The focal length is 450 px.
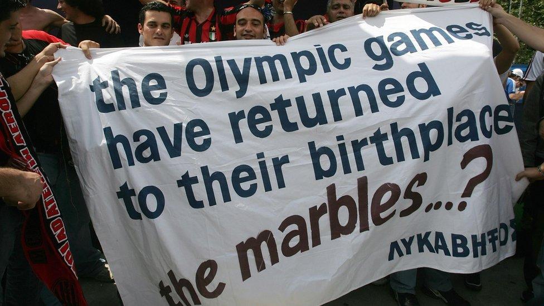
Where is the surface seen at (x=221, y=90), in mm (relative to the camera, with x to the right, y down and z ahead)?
(-302, -377, 2666)

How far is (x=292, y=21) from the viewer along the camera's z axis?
11.4ft

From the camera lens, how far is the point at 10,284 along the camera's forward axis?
7.96 ft

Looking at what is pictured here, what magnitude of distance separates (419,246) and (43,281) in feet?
7.13

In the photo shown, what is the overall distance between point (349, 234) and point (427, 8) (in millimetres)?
1727

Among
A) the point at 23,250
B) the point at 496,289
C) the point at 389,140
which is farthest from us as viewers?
the point at 496,289

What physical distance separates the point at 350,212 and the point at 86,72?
5.79 ft

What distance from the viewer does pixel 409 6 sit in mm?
3955

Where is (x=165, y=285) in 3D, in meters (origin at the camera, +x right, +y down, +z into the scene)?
(-0.59, 0.73, 2.47)

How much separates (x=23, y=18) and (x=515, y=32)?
3.75 metres

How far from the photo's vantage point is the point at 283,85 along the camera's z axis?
273 centimetres

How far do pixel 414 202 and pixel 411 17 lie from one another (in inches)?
52.1

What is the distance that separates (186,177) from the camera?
2.48 meters

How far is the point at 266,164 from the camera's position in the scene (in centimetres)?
260

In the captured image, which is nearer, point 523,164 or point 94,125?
point 94,125

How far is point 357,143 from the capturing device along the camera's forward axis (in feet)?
8.86

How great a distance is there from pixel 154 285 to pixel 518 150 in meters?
2.41

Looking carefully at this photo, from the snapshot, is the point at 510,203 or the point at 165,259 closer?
the point at 165,259

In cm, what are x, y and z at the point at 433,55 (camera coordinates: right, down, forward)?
(105, -63, 290)

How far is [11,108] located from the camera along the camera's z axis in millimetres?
2109

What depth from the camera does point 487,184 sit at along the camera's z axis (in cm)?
280

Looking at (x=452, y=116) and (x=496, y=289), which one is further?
(x=496, y=289)

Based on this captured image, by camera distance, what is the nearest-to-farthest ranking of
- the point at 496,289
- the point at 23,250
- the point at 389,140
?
the point at 23,250 → the point at 389,140 → the point at 496,289
